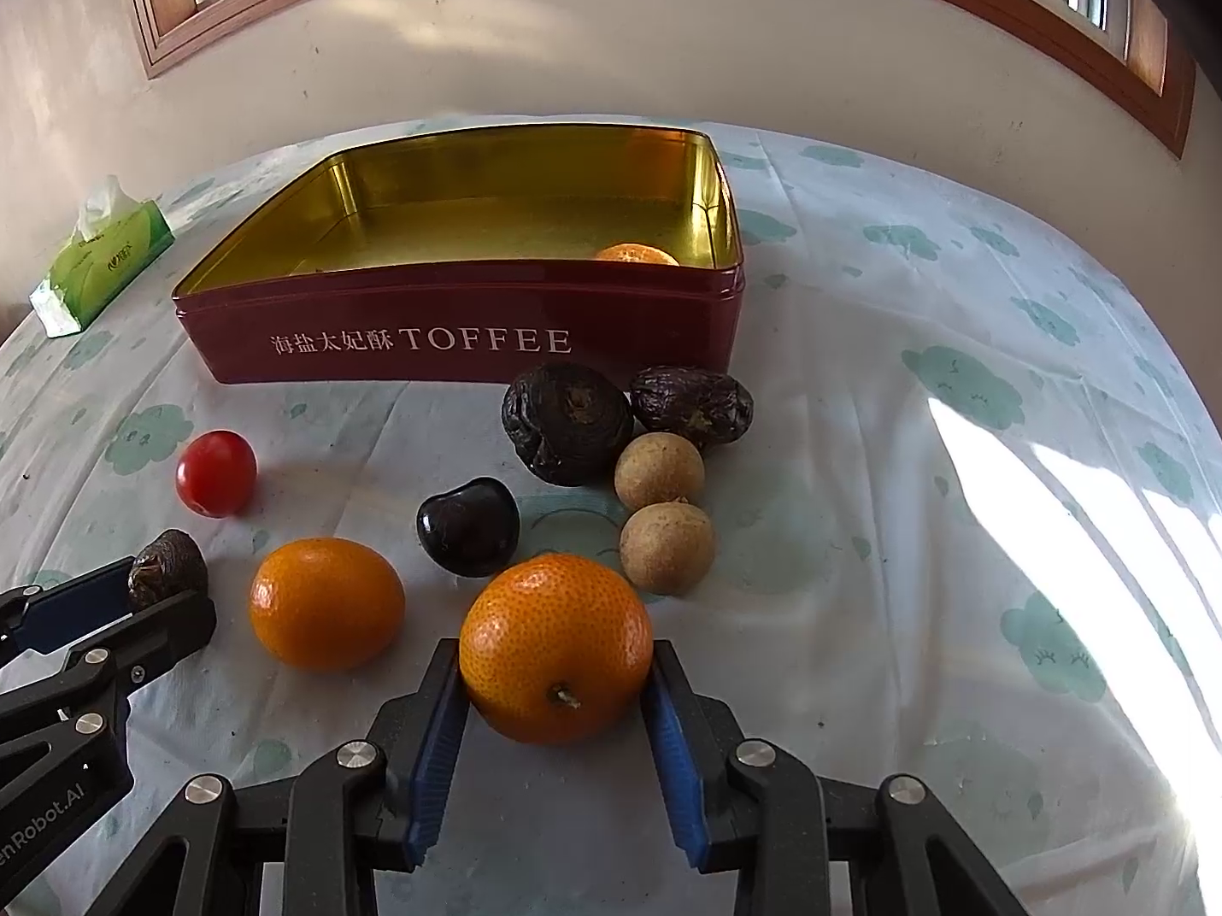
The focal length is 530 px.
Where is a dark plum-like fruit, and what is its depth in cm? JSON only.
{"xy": [468, 528], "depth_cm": 13.3}
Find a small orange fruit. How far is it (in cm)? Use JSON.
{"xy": [630, 250], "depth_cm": 17.9}
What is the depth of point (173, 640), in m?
0.121
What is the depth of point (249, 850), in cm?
6.1
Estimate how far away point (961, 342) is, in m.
0.192
